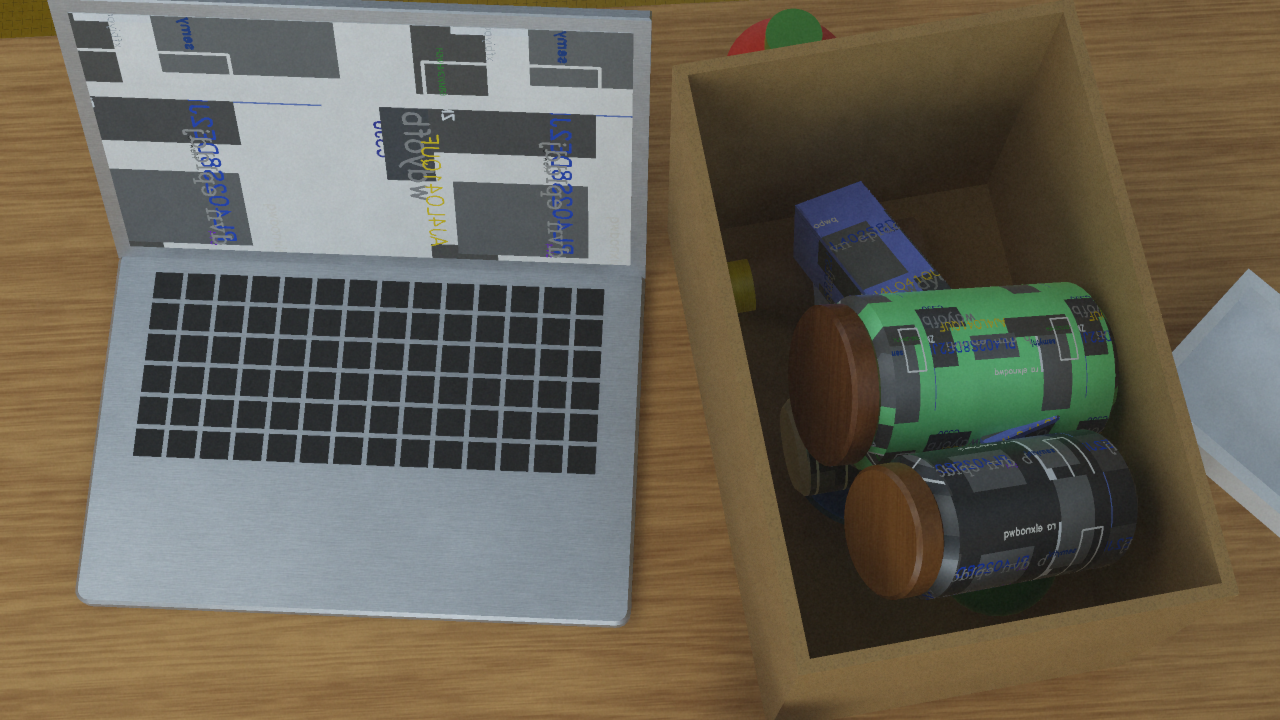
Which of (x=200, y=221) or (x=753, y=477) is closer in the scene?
(x=753, y=477)

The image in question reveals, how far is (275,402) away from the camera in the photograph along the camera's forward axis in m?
1.083

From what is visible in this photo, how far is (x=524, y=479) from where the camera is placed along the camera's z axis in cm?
107.0

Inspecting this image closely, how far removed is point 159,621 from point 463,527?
0.584ft

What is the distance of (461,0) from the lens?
6.323 ft

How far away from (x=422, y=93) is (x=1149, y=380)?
40.4cm

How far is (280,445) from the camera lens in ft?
3.528

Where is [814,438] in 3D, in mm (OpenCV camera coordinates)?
(86, 39, 928)

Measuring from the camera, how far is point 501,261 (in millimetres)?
1101

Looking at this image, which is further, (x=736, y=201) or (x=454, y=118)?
(x=736, y=201)

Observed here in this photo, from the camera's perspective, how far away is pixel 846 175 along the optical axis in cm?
107.9

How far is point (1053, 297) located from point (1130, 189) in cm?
23.2

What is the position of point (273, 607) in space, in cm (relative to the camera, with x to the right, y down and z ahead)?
(-20.3, 13.7, 104.9)

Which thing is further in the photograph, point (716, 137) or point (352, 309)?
point (352, 309)

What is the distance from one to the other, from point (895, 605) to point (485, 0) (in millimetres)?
1049

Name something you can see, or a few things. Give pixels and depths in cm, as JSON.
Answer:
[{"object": "jar", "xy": [990, 515], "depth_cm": 84.9}]

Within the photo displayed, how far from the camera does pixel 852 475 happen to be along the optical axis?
998mm

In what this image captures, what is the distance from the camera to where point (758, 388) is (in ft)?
3.592
